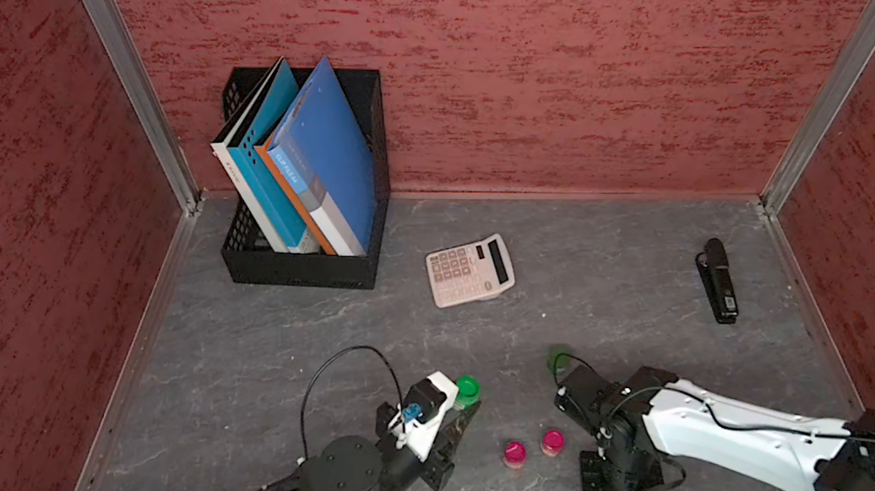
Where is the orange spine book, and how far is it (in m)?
(294, 196), 0.932 m
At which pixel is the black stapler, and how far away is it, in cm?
(711, 263), 109.7 cm
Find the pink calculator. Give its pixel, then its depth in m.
(481, 269), 1.087 m
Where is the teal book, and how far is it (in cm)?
(236, 142), 86.9 cm
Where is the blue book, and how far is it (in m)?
(325, 158), 1.046 m
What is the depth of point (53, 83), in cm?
85.3
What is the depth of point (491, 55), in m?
1.01
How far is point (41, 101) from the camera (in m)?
0.83
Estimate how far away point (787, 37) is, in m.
0.99
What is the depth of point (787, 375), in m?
0.99
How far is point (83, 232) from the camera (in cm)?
92.0
